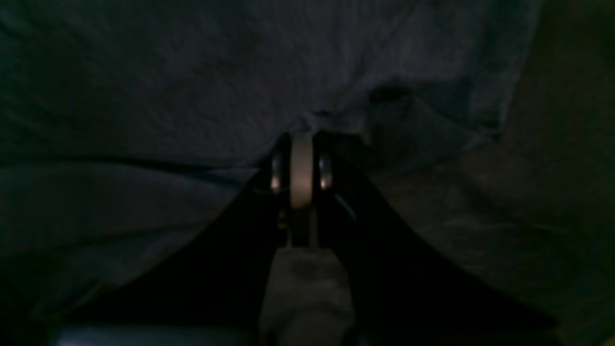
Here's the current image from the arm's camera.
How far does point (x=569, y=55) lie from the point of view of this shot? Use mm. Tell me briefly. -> 119 mm.
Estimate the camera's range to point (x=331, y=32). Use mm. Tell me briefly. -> About 128 mm from the camera.
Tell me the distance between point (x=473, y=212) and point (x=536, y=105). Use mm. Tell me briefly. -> Roughly 64 mm.
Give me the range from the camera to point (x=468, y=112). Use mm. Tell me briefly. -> Roughly 137 mm.
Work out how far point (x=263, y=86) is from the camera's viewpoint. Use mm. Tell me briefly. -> Approximately 142 mm.
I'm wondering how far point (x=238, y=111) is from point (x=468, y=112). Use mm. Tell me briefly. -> I'd say 124 mm.
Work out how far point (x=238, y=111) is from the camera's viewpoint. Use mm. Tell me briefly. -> That's 148 mm.
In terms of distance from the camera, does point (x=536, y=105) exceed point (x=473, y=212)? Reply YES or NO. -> NO
